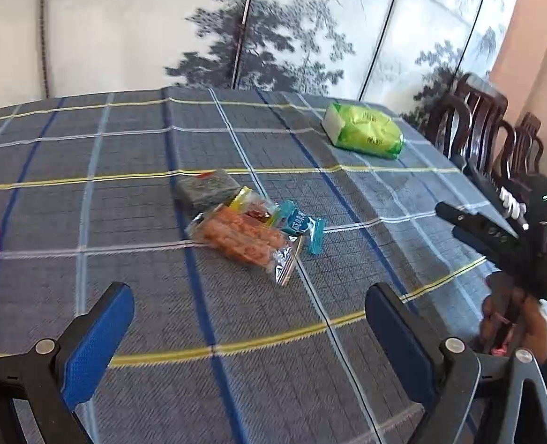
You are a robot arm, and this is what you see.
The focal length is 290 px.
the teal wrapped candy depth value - 293 mm
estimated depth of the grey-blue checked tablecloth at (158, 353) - 192 mm
